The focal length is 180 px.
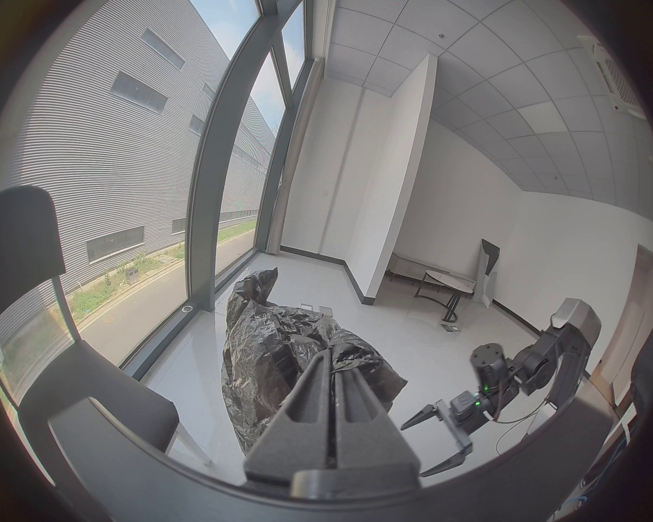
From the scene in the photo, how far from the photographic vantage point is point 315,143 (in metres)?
2.304

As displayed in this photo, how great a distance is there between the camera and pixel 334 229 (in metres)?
2.792

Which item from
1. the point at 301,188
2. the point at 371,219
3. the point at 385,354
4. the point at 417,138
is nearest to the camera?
the point at 385,354

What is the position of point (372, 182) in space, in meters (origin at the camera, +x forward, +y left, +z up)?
(2.350, -0.662, 1.135)

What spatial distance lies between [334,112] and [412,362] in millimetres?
3214

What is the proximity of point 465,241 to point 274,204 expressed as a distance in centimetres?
341.5

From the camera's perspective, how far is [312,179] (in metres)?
2.493

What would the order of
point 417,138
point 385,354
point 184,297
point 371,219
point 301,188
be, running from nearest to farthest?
point 184,297, point 385,354, point 417,138, point 371,219, point 301,188

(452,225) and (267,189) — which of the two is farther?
(452,225)

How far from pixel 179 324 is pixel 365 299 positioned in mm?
1614

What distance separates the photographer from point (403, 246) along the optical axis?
2755 millimetres

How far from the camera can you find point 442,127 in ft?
7.306

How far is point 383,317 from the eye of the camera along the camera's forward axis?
64.77 inches

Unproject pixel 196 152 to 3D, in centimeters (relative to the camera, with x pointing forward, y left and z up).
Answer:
(73.7, 71.4, 60.1)

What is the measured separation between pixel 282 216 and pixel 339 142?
1408mm

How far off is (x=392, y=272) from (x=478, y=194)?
7.669 feet

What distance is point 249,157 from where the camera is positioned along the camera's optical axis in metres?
1.435

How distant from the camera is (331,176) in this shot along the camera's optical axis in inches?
98.39

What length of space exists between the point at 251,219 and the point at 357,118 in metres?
2.195

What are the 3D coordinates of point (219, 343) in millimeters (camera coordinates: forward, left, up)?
(849, 603, -463)

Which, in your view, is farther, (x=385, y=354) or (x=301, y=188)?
(x=301, y=188)

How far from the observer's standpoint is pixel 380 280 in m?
1.757
